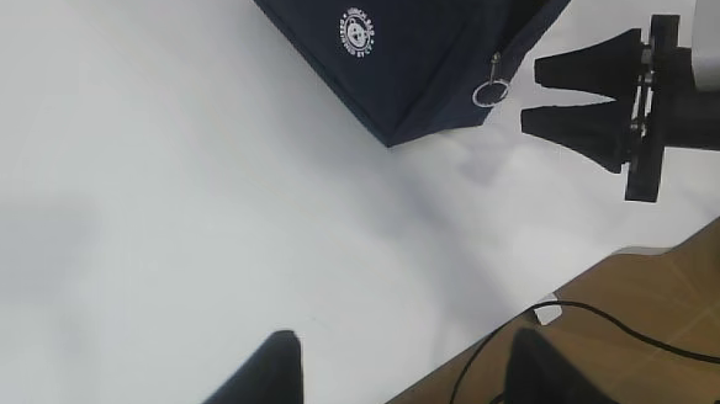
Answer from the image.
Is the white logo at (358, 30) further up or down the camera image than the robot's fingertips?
Up.
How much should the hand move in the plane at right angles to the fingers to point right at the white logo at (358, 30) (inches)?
Left: 1.2 in; up: 1.5 in.
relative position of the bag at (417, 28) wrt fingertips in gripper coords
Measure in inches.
Right: 0.4 in; up: 1.6 in; forward: 12.6 in.
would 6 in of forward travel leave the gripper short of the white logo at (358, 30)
Yes.
